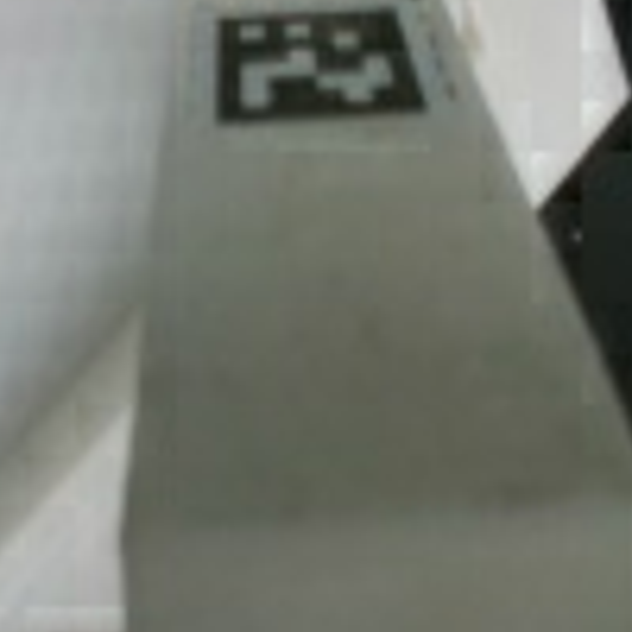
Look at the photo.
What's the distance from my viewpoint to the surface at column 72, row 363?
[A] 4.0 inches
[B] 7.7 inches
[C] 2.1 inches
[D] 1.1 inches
[B] 7.7 inches
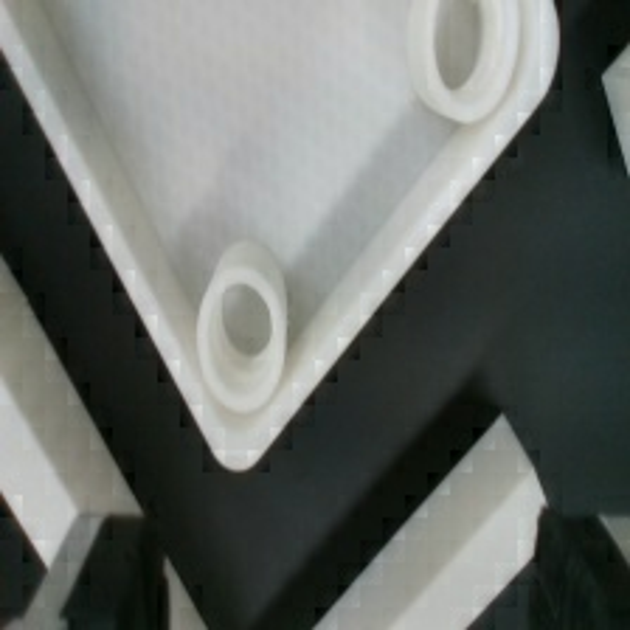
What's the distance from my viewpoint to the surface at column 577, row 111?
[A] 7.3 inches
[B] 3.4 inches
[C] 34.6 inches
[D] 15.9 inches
[A] 7.3 inches
